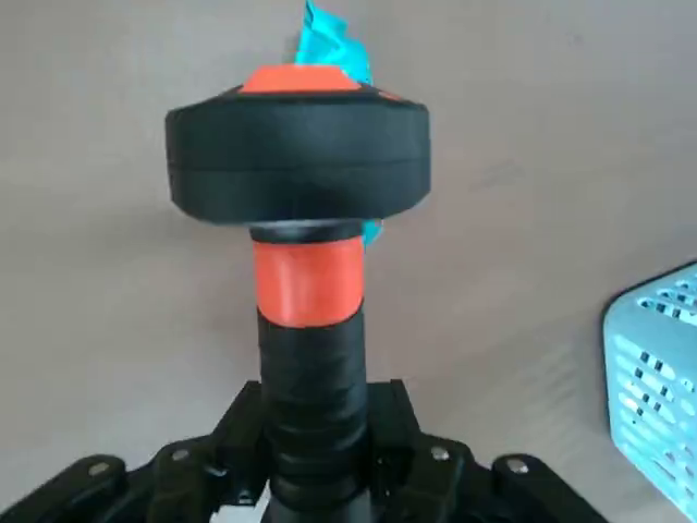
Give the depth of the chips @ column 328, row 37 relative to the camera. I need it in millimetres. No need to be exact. Approx. 203 mm.
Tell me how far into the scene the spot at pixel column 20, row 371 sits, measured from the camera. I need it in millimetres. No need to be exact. Approx. 258 mm.
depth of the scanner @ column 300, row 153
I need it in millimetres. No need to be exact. Approx. 74 mm.
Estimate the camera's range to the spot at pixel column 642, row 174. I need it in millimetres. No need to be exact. Approx. 326 mm.
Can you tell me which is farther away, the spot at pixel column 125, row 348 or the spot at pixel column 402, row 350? The spot at pixel column 402, row 350.
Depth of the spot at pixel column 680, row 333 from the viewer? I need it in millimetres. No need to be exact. Approx. 286 mm.
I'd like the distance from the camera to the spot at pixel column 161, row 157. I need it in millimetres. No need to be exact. Approx. 243 mm.
